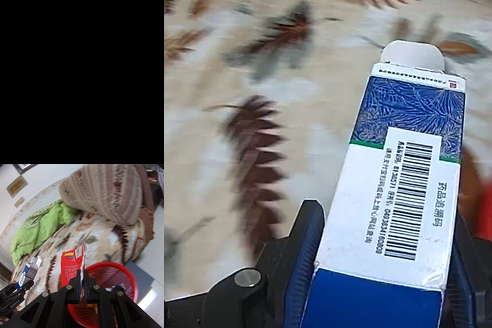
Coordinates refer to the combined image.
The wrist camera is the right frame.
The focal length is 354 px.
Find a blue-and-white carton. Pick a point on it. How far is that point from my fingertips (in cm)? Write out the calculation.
Where the fingertips would meet: pixel (379, 210), depth ≈ 13.1 cm
Blue-and-white carton: pixel (399, 195), depth ≈ 9.6 cm
Ahead = object depth − fingertip depth = 9.6 − 13.1 = -3.5 cm
Right of the fingertips ≈ 0.6 cm
Down from the fingertips ≈ -1.3 cm
Total distance = √(ahead² + right² + down²) = √((-3.5)² + 0.6² + (-1.3)²) = 3.8 cm
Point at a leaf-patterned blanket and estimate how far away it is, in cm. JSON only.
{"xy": [179, 92], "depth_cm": 36.8}
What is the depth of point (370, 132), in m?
0.108
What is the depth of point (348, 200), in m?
0.095
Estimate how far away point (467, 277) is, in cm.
7.9
